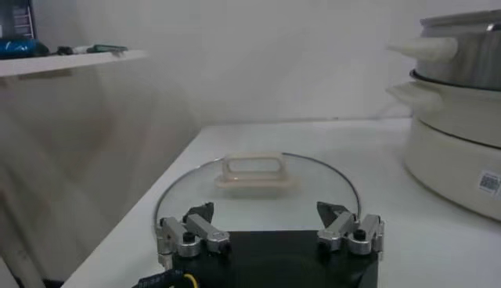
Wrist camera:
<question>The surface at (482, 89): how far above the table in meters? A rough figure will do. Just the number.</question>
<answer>0.15</answer>
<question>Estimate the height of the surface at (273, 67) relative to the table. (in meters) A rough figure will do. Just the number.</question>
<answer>0.14</answer>
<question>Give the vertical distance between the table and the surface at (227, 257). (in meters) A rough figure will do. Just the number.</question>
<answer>0.11</answer>
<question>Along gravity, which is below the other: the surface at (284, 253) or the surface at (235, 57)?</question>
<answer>surface at (284, 253)</answer>
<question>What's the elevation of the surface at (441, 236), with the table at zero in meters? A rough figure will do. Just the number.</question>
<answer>0.00</answer>
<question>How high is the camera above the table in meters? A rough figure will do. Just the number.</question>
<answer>0.21</answer>
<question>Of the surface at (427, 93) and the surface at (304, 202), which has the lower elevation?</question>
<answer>surface at (304, 202)</answer>
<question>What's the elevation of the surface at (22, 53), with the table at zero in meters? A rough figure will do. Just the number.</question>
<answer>0.22</answer>
